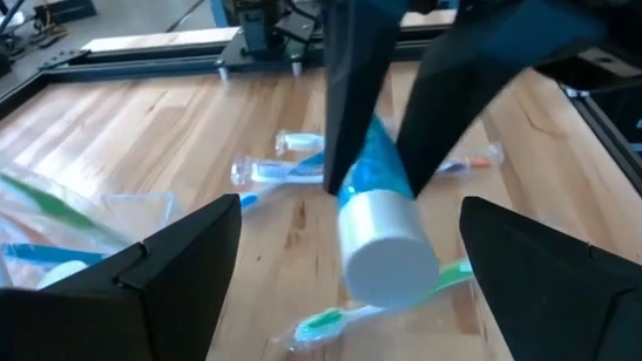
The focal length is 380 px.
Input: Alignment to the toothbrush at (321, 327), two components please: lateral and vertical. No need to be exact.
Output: left: 8 mm and down: 121 mm
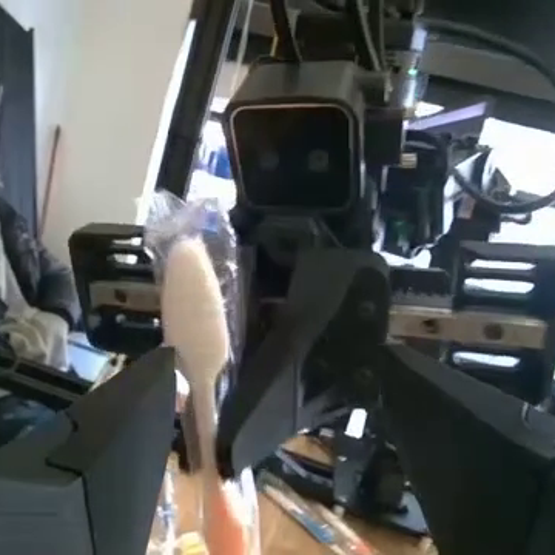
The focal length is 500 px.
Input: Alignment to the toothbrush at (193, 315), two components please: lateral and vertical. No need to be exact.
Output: left: 20 mm and up: 10 mm
